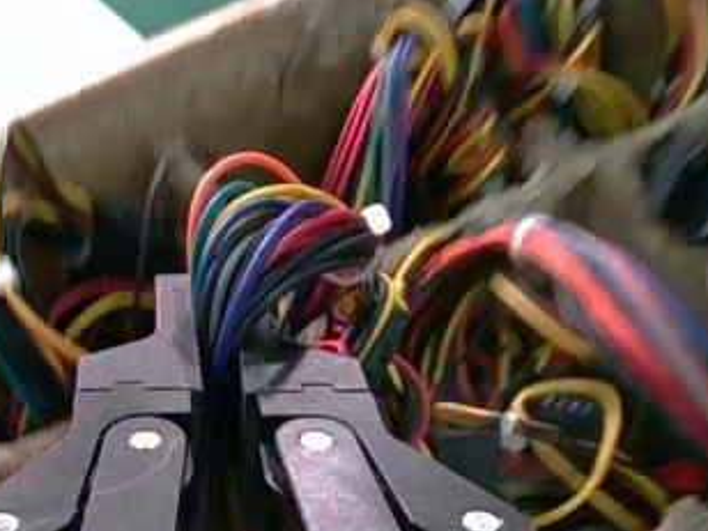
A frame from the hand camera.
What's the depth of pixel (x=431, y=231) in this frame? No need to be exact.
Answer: It's about 10 inches away.
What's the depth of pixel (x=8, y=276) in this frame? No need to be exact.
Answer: It's about 8 inches away.
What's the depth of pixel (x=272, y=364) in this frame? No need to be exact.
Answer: It's about 5 inches away.
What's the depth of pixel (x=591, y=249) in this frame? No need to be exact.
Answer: It's about 9 inches away.
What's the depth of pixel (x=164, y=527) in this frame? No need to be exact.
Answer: It's about 4 inches away.
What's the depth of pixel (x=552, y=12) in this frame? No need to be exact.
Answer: It's about 12 inches away.
